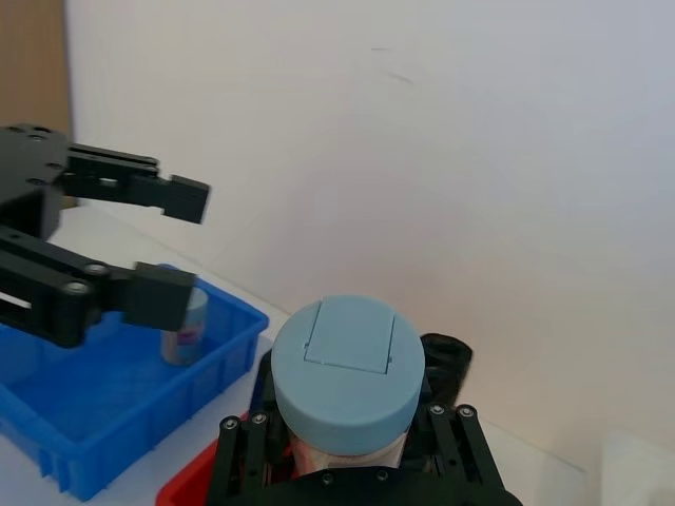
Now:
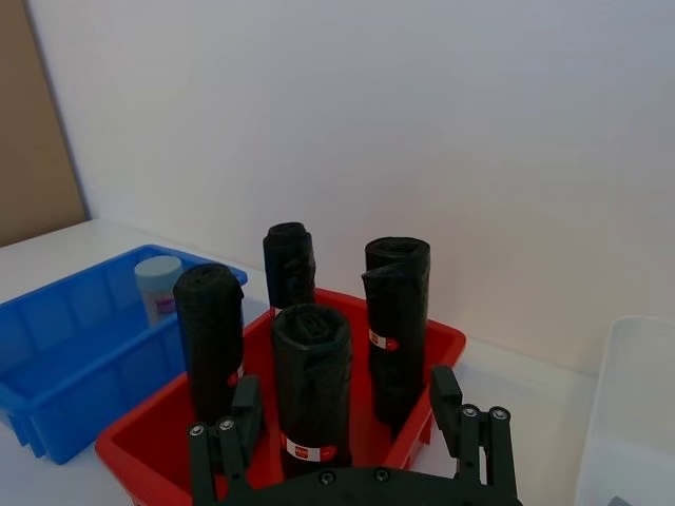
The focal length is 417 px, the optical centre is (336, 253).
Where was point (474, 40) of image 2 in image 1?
[528, 165]
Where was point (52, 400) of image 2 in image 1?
[96, 445]
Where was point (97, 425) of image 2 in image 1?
[121, 464]
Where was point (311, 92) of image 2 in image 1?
[361, 159]
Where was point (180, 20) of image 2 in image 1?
[240, 53]
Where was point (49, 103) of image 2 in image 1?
[63, 83]
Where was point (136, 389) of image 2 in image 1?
[159, 428]
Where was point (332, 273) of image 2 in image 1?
hidden
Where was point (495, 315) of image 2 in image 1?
[487, 393]
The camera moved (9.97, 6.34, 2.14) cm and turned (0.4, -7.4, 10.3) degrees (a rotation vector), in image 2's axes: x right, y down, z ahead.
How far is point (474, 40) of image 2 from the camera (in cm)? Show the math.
Match in image 1: (528, 165)
Lens distortion: small
Without the rotation = (528, 165) rotated by (-0.4, 7.4, -10.3) degrees = (577, 122)
Parallax in x = 577 − 474 = 103 px
Pixels from centre = 577 − 336 = 241 px
Depth = (focal length × move right − pixels from centre × move ahead) ÷ parallax = (417 × 9.97 − 241 × 2.14) ÷ 103 = (4157.49 − 515.74) ÷ 103 = 3641.75 ÷ 103 = 35.4 cm
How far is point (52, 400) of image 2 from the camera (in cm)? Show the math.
Match in image 1: (96, 445)
Lens distortion: small
Without the rotation = (96, 445) rotated by (-0.4, 7.4, -10.3) degrees = (198, 471)
Parallax in x = 198 − 52 = 146 px
Pixels from centre = 198 − 336 = -138 px
Depth = (focal length × move right − pixels from centre × move ahead) ÷ parallax = (417 × 9.97 − (-138) × 2.14) ÷ 146 = (4157.49 − (-295.32)) ÷ 146 = 4452.81 ÷ 146 = 30.5 cm
